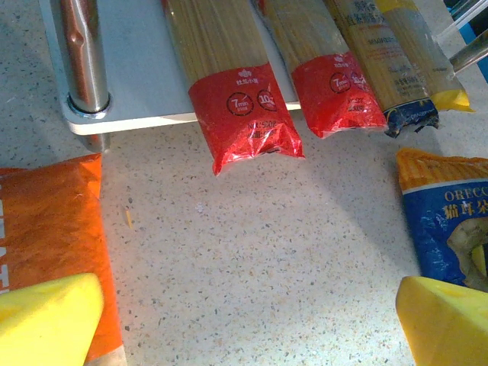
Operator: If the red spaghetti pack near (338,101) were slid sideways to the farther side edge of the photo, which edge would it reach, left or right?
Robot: left
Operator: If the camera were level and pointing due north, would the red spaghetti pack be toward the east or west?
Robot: east
